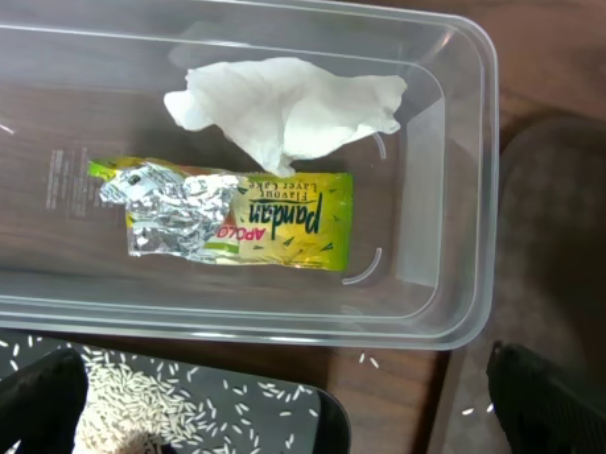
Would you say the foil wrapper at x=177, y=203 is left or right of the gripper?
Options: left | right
left
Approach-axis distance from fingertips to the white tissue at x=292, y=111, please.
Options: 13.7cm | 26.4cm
13.7cm
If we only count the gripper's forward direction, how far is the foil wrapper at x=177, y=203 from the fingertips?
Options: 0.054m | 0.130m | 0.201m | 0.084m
0.130m
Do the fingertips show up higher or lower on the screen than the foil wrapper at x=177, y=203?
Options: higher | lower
lower
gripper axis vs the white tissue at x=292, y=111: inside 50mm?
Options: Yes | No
Yes
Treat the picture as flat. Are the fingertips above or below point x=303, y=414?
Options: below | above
above
